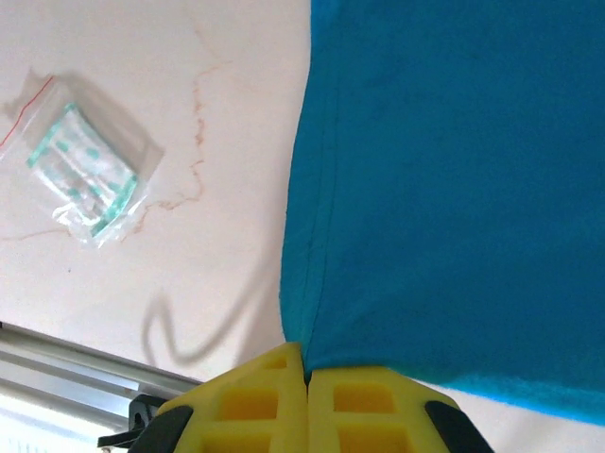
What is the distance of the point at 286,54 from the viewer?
0.796 feet

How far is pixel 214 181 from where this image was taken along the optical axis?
0.271 metres

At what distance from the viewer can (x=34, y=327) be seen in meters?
0.345

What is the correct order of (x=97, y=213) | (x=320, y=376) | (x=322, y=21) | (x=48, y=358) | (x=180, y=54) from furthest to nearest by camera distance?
(x=48, y=358)
(x=97, y=213)
(x=180, y=54)
(x=322, y=21)
(x=320, y=376)

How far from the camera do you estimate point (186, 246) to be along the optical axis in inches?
11.28

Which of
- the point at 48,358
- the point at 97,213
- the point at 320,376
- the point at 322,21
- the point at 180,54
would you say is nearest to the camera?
the point at 320,376

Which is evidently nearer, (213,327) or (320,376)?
(320,376)

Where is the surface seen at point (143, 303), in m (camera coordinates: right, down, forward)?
(-0.132, 0.064, 0.306)

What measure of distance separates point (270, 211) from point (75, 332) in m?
0.222

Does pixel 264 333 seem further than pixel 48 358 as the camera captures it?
No

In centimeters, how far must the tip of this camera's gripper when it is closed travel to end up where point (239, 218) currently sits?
18.8

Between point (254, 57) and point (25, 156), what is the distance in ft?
0.711

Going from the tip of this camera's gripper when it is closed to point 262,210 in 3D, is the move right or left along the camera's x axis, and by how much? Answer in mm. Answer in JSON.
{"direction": "left", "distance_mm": 31}

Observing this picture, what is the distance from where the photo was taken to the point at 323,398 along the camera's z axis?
65 millimetres

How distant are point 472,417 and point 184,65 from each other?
1.036 feet

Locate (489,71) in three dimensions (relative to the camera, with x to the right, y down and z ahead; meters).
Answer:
(0.085, -0.071, 0.169)

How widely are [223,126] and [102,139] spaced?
0.340ft

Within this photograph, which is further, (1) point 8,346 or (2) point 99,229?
(1) point 8,346

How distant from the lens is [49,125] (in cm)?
29.7

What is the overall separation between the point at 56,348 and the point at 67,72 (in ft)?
0.806

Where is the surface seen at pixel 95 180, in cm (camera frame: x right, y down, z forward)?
(-16.5, -3.6, 29.3)

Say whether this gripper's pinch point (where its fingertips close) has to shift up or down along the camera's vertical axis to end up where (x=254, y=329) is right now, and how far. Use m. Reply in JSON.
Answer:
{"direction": "down", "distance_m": 0.044}

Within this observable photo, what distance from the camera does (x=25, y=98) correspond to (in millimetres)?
302

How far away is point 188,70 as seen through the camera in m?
0.262

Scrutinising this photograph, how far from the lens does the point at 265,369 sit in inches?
3.04

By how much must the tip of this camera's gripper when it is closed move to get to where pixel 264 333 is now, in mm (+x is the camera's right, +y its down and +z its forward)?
(-31, 47, 188)

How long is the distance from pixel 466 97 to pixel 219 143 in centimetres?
16.5
